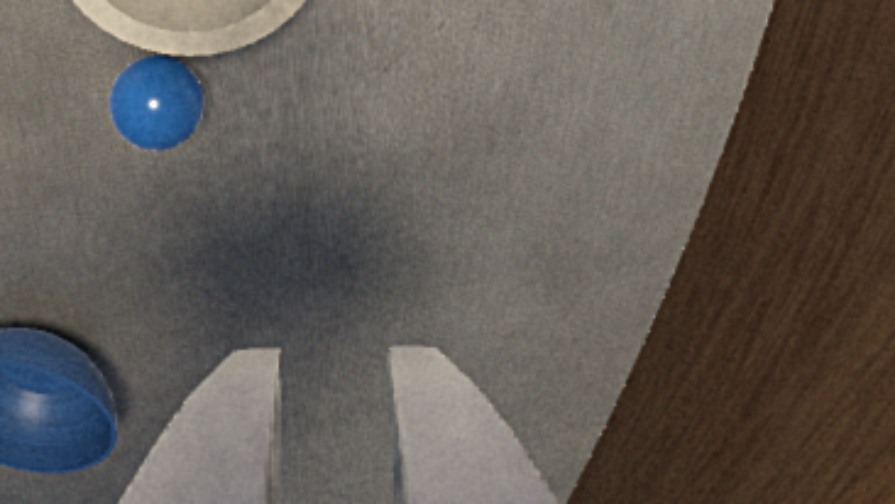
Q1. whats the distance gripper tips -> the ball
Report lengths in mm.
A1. ~210mm.

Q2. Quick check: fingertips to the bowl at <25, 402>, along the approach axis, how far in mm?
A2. ~214mm.

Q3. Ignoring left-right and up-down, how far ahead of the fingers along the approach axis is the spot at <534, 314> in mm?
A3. ~230mm.

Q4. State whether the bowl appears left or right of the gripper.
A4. Left.

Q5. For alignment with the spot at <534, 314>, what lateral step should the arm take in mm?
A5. Right by 118mm.

